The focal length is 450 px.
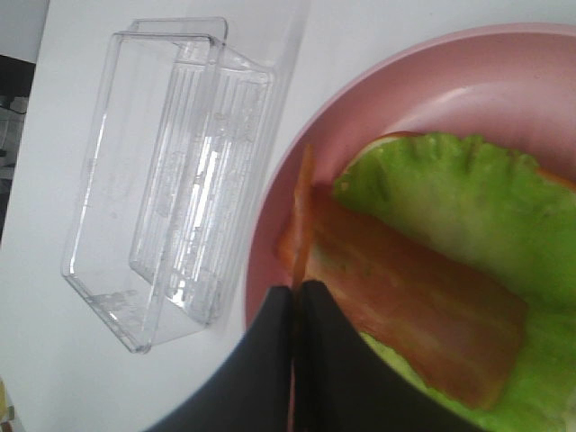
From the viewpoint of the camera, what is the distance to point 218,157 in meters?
0.303

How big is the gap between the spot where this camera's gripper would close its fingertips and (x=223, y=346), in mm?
177

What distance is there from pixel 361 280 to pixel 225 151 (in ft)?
0.497

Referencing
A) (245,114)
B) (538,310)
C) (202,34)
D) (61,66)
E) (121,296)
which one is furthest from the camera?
(61,66)

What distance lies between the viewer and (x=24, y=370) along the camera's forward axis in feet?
1.683

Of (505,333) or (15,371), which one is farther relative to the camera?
(15,371)

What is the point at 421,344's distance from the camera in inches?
6.39

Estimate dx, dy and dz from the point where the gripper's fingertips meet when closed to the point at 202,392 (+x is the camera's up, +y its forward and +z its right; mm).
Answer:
(1, -49, -14)

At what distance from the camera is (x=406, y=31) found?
21.6 cm

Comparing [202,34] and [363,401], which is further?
[202,34]

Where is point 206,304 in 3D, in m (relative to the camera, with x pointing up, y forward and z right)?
(-0.069, 0.298, -0.054)

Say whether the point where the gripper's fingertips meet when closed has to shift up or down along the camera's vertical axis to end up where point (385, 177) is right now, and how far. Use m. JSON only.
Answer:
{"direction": "up", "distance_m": 0.040}

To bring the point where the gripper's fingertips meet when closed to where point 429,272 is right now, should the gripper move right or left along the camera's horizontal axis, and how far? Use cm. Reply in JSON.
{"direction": "right", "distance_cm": 5.1}

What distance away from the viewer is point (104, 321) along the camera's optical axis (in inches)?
11.17

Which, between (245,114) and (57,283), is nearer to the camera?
(245,114)

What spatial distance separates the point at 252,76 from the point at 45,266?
36.0 cm

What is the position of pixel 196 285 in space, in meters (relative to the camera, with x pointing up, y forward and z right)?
(-0.058, 0.306, -0.062)

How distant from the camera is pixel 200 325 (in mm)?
300

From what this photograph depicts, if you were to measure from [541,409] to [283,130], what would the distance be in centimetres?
18.4

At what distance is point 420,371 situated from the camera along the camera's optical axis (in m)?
0.163

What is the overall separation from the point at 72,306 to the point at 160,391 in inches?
6.70

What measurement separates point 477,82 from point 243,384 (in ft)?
0.489

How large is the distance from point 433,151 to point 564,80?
4.8 cm

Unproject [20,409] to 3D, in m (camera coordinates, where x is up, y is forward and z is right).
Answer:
(-0.236, 0.512, -0.302)

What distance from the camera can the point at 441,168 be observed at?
166 millimetres

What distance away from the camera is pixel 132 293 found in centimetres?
33.8

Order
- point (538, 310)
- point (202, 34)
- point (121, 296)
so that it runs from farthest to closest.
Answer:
point (121, 296)
point (202, 34)
point (538, 310)
